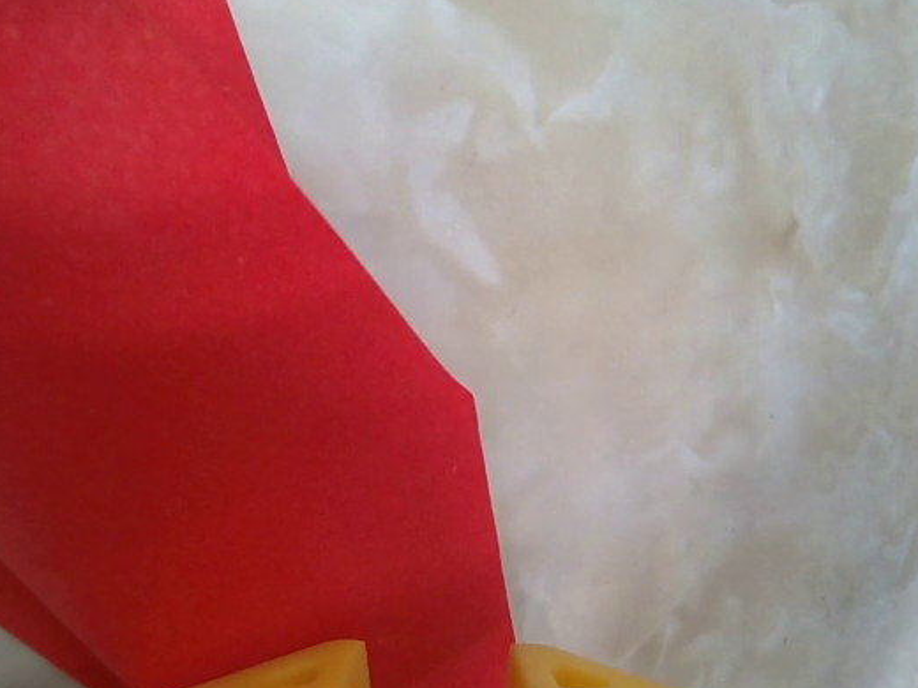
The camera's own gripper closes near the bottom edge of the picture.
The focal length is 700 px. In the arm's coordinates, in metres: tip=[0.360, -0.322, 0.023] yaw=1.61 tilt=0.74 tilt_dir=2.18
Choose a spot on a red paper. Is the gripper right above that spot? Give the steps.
Red paper: pixel (173, 418)
Spot straight below the gripper: (410, 657)
Offset right in the picture ≈ -0.032 m
Offset up in the picture ≈ 0.035 m
Picture right, in the arm's axes = (cos(yaw), sin(yaw)) = (cos(1.61), sin(1.61)) = (-0.039, 0.999)
Picture up, in the arm's axes = (-sin(yaw), cos(yaw)) = (-0.999, -0.039)
Move = offset right × picture right + offset up × picture up = -0.032 × (-0.039, 0.999) + 0.035 × (-0.999, -0.039) = (-0.034, -0.033) m
Target = tip + move = (0.360, -0.322) + (-0.034, -0.033) = (0.326, -0.355) m
Distance to move = √((-0.034)² + (-0.033)²) = 0.047 m
Lined up (within 0.02 m)? 0.047 ≥ 0.02, so no
